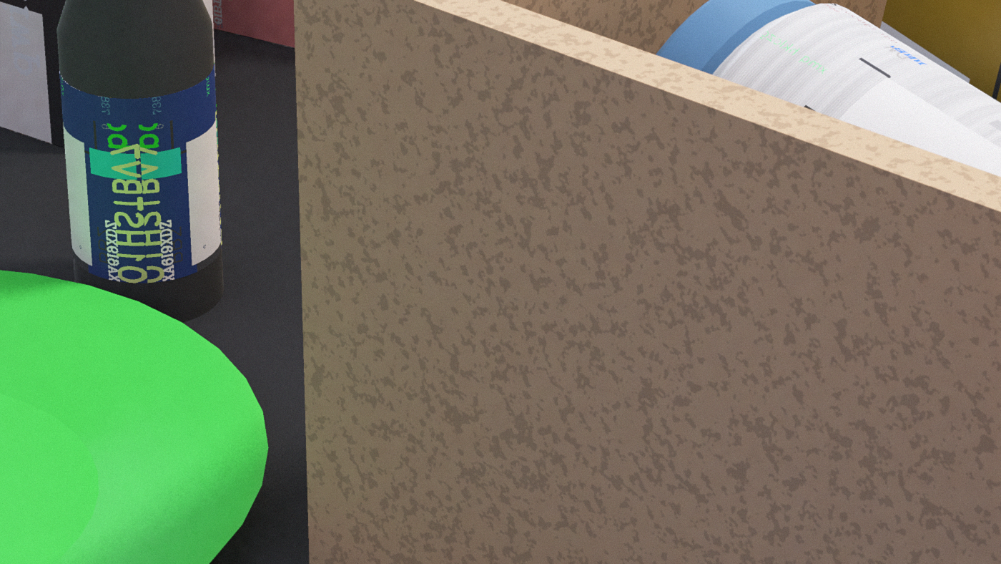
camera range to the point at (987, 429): 562 mm
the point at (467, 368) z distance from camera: 658 mm
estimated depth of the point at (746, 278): 590 mm
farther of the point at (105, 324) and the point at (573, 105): the point at (105, 324)
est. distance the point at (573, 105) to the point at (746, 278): 52 mm
